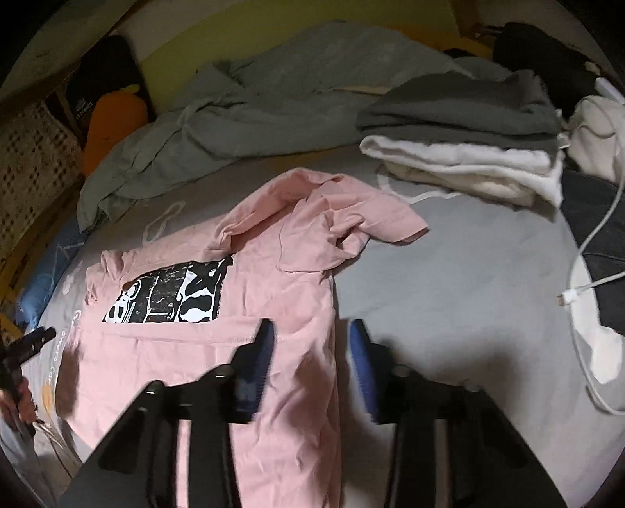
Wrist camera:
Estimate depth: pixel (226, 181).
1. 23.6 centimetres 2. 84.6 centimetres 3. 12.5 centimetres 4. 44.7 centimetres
4
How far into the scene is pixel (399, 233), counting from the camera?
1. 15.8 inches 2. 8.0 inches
2
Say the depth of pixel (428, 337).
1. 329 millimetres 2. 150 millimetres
2
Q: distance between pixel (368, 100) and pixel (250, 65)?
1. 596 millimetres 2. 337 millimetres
1
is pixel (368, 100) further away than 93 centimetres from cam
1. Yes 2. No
2
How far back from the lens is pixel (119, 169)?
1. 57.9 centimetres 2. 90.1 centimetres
1
